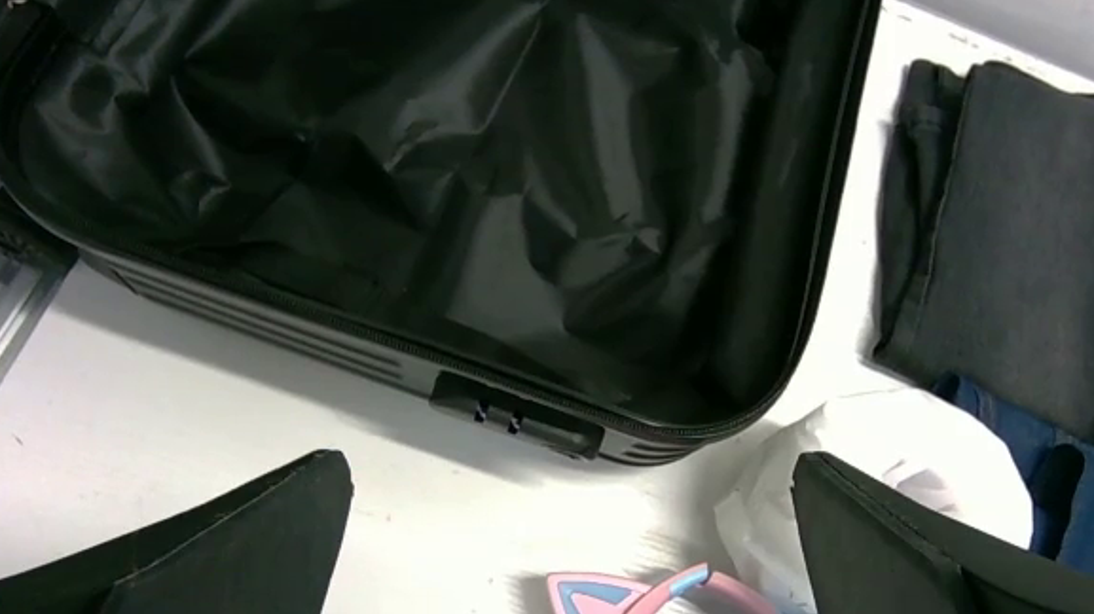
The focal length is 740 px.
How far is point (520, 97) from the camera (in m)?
0.442
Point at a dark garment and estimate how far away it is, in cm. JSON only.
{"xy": [1038, 218], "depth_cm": 49.7}
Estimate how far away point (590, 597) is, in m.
0.357
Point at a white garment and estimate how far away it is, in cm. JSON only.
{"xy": [903, 436], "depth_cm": 35.3}
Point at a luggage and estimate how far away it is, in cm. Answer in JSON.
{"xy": [510, 167], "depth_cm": 42.6}
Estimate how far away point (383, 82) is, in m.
0.421
